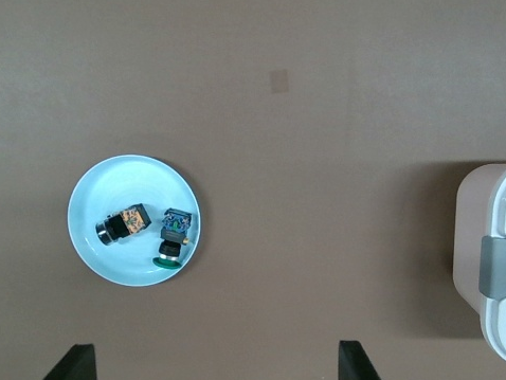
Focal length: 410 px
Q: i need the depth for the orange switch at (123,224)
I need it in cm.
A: About 55.3 cm.
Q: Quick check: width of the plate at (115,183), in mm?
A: About 186 mm.
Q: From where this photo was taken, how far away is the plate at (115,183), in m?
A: About 0.572 m.
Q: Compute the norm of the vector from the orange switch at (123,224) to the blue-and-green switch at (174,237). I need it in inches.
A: About 2.8 in.
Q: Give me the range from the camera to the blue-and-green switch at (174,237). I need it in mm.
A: About 554 mm.
